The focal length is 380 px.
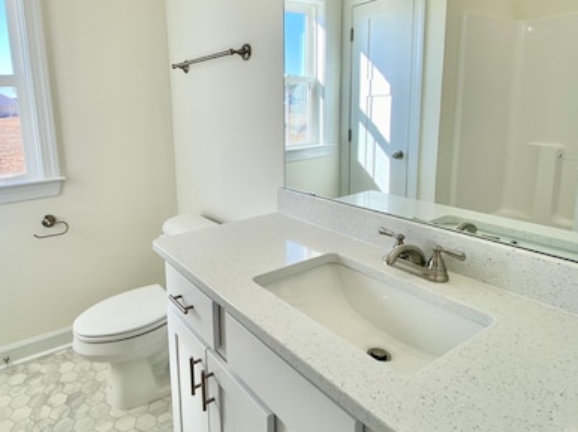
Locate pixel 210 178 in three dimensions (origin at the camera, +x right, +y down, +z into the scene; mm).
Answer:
(-428, -204, 1964)

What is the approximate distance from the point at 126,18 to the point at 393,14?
4.88 ft

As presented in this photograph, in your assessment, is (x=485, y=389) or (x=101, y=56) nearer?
(x=485, y=389)

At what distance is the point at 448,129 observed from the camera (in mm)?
1068

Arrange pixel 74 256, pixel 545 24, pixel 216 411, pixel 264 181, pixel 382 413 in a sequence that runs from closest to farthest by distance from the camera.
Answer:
pixel 382 413 → pixel 545 24 → pixel 216 411 → pixel 264 181 → pixel 74 256

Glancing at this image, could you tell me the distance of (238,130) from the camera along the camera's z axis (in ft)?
5.51

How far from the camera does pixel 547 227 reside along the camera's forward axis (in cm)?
97

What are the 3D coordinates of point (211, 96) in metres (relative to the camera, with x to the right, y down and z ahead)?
(-0.39, -0.60, 1.80)

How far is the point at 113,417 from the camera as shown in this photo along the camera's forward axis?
1.68m

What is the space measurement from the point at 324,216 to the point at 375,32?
24.4 inches

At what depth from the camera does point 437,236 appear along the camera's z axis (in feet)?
3.57

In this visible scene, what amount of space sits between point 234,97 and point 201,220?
0.66 metres

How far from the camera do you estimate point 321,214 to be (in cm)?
139

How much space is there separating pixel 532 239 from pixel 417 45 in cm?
56

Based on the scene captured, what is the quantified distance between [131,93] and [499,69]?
176cm

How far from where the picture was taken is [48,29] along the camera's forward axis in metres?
1.63

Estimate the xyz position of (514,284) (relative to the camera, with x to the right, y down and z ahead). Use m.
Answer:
(0.48, 0.14, 0.97)

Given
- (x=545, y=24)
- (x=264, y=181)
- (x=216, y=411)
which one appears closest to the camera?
(x=545, y=24)

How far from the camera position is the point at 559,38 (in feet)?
2.77

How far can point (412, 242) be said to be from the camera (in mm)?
1136

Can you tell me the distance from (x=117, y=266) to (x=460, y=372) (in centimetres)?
196

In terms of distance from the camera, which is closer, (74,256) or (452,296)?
(452,296)

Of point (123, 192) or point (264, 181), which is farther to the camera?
point (123, 192)
